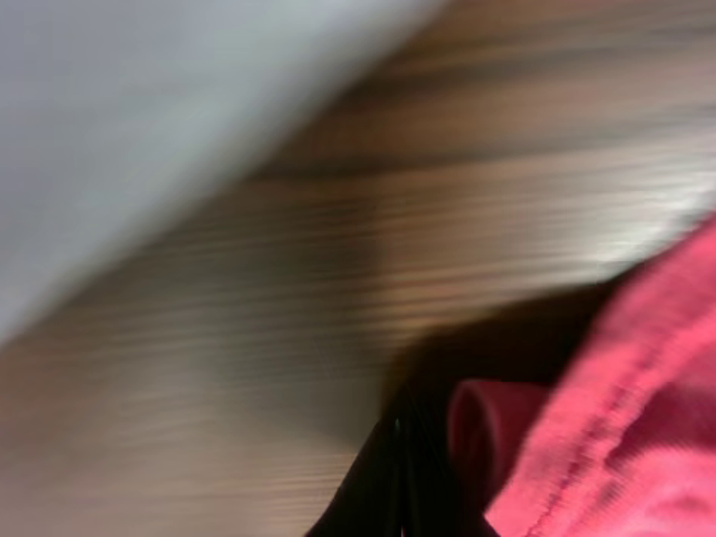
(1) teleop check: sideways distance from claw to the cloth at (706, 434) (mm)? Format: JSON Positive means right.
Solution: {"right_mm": 52}
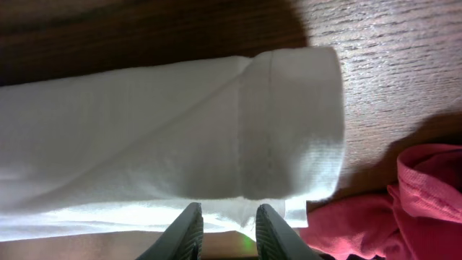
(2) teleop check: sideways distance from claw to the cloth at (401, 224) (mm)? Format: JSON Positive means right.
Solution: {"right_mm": 99}
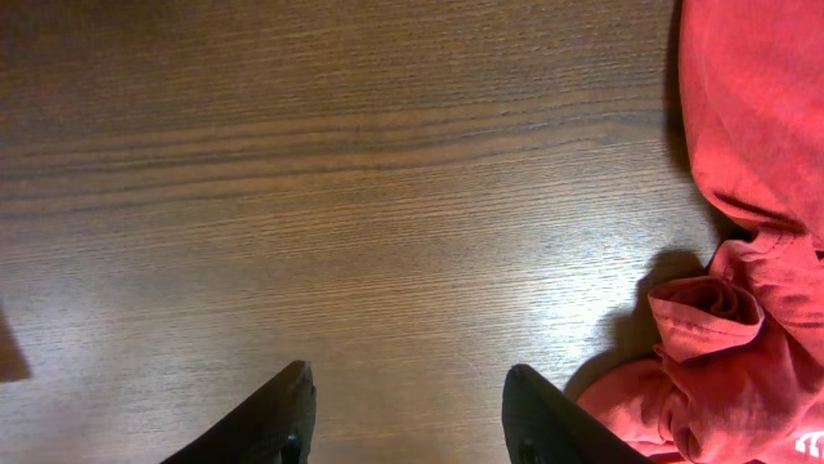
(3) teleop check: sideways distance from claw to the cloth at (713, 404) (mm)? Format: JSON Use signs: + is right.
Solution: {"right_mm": 156}
